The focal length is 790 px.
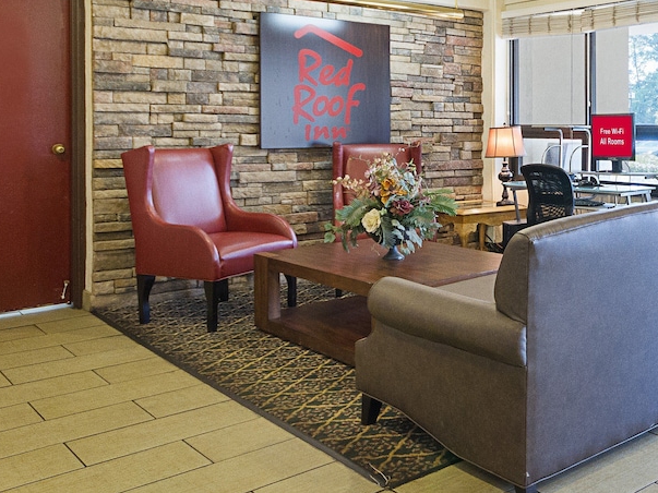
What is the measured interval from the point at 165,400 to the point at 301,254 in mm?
1197

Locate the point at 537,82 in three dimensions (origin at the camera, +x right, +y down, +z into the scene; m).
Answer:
(1.82, -1.43, 6.77)

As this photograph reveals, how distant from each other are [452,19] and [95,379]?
3880 mm

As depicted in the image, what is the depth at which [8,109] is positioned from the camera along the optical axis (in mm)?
4833

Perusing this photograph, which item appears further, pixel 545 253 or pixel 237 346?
pixel 237 346

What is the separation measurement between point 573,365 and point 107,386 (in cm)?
216

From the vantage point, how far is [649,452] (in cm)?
278

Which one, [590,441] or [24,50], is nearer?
[590,441]

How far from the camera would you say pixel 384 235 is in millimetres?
4045

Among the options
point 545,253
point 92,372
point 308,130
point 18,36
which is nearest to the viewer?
point 545,253

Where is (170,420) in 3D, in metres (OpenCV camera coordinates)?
(-0.63, 0.69, 3.22)

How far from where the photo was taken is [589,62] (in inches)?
249

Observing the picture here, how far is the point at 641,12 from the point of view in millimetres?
5660

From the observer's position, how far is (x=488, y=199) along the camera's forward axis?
22.7 ft

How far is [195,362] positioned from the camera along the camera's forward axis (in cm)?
399

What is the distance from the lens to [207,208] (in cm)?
516

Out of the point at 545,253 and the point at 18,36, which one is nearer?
the point at 545,253

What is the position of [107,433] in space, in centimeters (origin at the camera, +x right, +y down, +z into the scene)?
(-84, 71, 311)

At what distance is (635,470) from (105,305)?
11.6ft

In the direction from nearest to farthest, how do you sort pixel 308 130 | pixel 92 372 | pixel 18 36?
1. pixel 92 372
2. pixel 18 36
3. pixel 308 130

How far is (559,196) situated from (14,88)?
11.5 feet

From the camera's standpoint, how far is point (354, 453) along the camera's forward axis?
2.84m

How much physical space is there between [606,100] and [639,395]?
4.06 m
